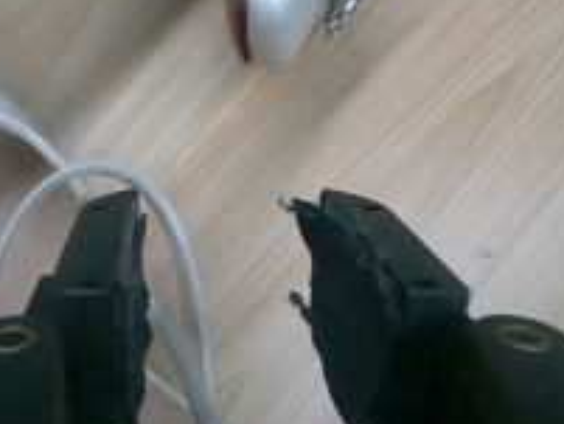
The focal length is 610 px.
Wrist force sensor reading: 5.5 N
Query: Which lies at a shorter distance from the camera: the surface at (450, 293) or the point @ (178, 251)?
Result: The surface at (450, 293)
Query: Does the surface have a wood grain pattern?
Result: Yes, it does.
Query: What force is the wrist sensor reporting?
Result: The wrist sensor is reporting a force of 5.5 N.
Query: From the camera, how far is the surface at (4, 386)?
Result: 2.5 in
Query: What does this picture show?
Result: A black two-fingered gripper is held over a light wood-grain surface, with a pale cord on the left and part of a white and brown object at the top.
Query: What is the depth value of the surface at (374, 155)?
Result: 8.6 in
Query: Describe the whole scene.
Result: Two black gripper fingers with worn, ragged inner pads reach into view over a light wood-grain surface. A pale, looping cord or cable runs along the left side. At the top edge, part of a smooth white object with a brown side can be seen next to something shiny and metallic.
